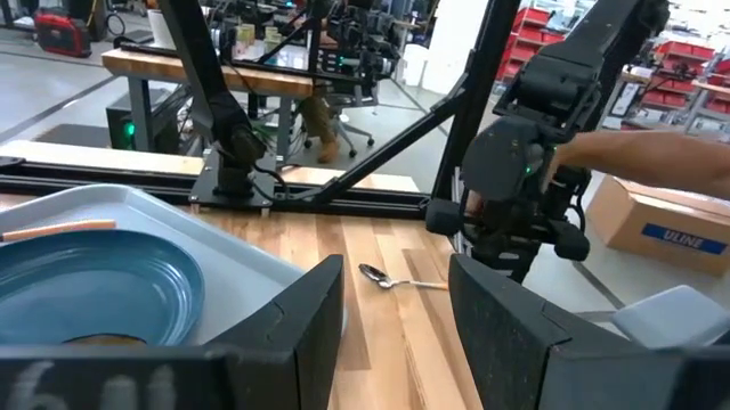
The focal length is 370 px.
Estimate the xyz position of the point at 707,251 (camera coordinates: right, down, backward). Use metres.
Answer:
(2.264, 0.288, -2.430)

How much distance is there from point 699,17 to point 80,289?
6.588 m

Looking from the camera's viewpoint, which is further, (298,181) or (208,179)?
(298,181)

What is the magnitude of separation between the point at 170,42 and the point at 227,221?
4.652 feet

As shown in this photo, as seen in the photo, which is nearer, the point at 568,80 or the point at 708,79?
the point at 568,80

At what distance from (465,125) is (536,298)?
56.0 cm

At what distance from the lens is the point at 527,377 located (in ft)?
0.215

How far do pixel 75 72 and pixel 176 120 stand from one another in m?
2.681

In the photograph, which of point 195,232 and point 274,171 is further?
point 274,171

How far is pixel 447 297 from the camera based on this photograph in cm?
50.8

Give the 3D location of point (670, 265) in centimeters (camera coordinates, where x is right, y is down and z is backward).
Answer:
(207.7, 39.8, -250.6)

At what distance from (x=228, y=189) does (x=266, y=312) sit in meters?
0.570

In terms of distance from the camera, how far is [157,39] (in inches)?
62.35

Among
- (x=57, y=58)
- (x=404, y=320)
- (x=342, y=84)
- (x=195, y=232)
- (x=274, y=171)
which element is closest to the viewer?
(x=404, y=320)

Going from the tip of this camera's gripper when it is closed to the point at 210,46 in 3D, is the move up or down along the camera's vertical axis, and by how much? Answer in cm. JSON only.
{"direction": "up", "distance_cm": 22.5}

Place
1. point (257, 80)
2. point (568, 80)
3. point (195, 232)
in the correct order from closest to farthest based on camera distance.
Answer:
1. point (568, 80)
2. point (195, 232)
3. point (257, 80)

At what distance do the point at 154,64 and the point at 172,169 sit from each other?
986mm

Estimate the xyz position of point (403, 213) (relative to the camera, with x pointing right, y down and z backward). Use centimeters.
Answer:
(6.4, 1.0, -66.7)

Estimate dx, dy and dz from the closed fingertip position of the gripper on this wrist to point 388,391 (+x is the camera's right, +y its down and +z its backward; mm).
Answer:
(11, 165, -259)

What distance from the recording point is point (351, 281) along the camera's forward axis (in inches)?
19.76

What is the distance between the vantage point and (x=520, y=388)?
6.8 centimetres

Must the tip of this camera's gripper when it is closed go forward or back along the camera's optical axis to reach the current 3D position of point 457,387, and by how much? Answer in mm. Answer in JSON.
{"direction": "forward", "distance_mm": 277}

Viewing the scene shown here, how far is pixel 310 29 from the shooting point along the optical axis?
1.662 metres

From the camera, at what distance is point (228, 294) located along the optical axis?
0.440 metres

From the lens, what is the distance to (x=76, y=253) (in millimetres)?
433

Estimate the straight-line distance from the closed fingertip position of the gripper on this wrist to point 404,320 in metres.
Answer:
0.368

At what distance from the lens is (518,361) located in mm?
68
